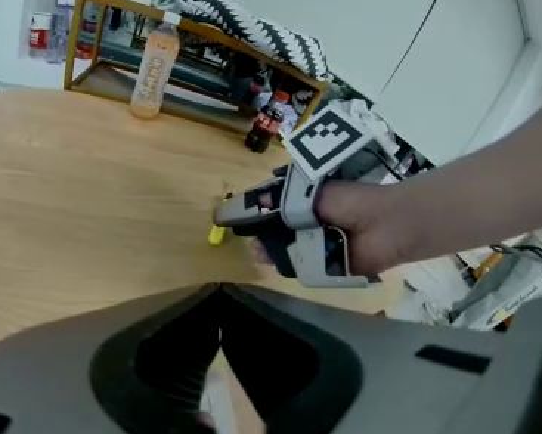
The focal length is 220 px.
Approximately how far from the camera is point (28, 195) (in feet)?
0.534

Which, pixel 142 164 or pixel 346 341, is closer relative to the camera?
pixel 346 341

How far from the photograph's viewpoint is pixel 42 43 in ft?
1.185

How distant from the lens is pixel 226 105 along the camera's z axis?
31.53 inches

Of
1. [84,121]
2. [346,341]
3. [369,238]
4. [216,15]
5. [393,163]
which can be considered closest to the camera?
[346,341]

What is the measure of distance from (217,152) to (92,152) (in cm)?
25.7

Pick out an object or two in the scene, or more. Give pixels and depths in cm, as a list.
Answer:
- wooden rack [191,45]: 58.9 cm
- orange drink bottle [149,67]: 31.6 cm

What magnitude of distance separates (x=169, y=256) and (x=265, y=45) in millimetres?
472

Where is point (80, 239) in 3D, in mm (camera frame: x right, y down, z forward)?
(-196, 32, 183)

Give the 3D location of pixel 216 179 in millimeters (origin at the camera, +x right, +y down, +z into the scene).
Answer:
(-98, -68, 391)

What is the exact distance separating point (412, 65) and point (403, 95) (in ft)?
0.678

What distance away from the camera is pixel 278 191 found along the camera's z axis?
0.737 feet

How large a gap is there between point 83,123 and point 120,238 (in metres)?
0.260

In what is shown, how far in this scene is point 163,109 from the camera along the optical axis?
18.05 inches

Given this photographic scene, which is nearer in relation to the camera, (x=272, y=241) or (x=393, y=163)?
(x=393, y=163)

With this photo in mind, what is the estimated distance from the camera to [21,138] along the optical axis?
18.7 cm

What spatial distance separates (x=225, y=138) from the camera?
532 millimetres

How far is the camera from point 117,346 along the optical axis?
5.4cm
